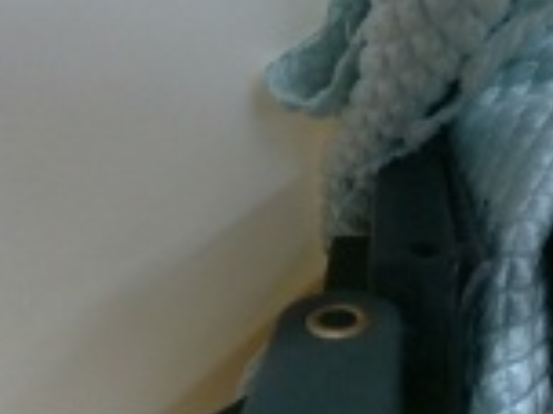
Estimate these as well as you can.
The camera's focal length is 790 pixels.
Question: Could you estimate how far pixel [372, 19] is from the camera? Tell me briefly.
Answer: Somewhere near 3.6 in.

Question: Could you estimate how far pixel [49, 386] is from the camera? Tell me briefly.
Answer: Somewhere near 6.1 in.

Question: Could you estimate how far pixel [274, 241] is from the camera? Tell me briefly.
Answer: Somewhere near 6.1 in.

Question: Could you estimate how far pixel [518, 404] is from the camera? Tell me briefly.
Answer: Somewhere near 3.1 in.

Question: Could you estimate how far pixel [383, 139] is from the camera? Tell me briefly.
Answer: Somewhere near 3.8 in.

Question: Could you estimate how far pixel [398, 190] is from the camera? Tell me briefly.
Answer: Somewhere near 3.5 in.

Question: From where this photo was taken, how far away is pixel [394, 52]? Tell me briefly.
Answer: It's 3.6 in away.

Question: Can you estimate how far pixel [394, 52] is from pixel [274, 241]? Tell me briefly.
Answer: Estimated: 2.7 in.

